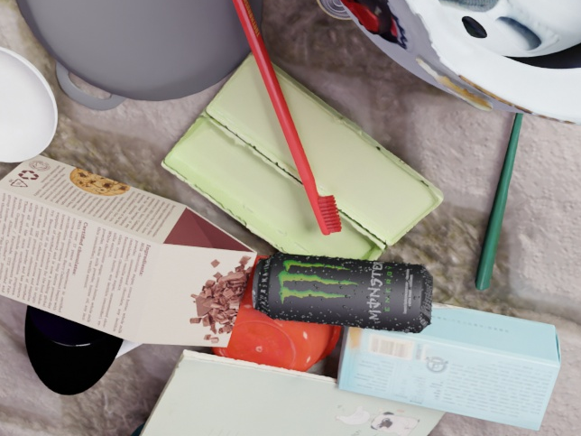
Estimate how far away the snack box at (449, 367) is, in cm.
69.0
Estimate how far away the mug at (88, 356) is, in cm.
73.9
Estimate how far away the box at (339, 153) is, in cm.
64.8
